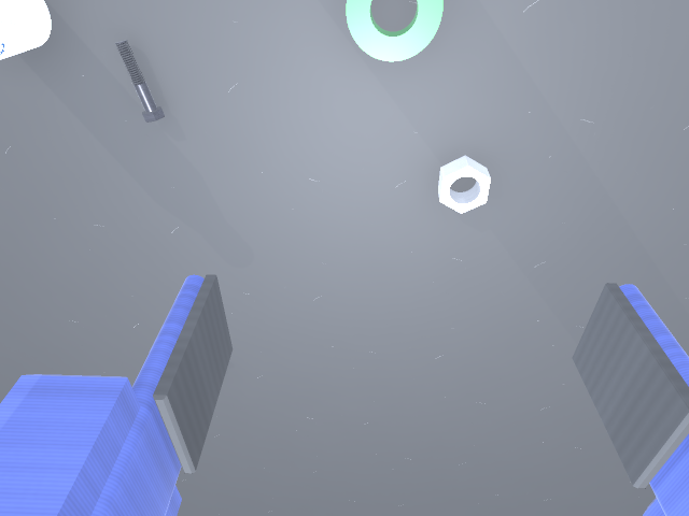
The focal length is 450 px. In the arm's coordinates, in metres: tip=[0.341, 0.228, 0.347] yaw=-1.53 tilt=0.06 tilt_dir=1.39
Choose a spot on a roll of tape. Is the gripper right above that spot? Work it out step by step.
Roll of tape: pixel (394, 40)
Where the gripper would land: (397, 44)
Gap right in the picture ≈ -0.002 m
Gap up in the picture ≈ 0.002 m
Picture right, in the arm's axes = (cos(yaw), sin(yaw)) = (cos(-1.53), sin(-1.53)) = (0.041, -0.999)
Picture up, in the arm's axes = (-sin(yaw), cos(yaw)) = (0.999, 0.041)
Move = gap right * picture right + gap up * picture up = -0.002 * (0.041, -0.999) + 0.002 * (0.999, 0.041) = (0.002, 0.002) m
Goal = tip + move = (0.341, 0.228) + (0.002, 0.002) = (0.343, 0.230) m
Length of the move = sqrt(0.002^2 + 0.002^2) = 0.003 m
Lined up (within 0.02 m)? 0.003 < 0.02, so yes
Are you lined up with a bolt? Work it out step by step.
Bolt: pixel (139, 84)
Where the gripper would land: (397, 44)
Gap right in the picture ≈ -0.199 m
Gap up in the picture ≈ -0.033 m
Picture right, in the arm's axes = (cos(yaw), sin(yaw)) = (cos(-1.53), sin(-1.53)) = (0.041, -0.999)
Picture up, in the arm's axes = (-sin(yaw), cos(yaw)) = (0.999, 0.041)
Move = gap right * picture right + gap up * picture up = -0.199 * (0.041, -0.999) + (-0.033) * (0.999, 0.041) = (-0.041, 0.197) m
Goal = tip + move = (0.341, 0.228) + (-0.041, 0.197) = (0.300, 0.425) m
Length of the move = sqrt((-0.041)^2 + 0.197^2) = 0.201 m
Lined up (within 0.02 m)? 0.201 >= 0.02, so no
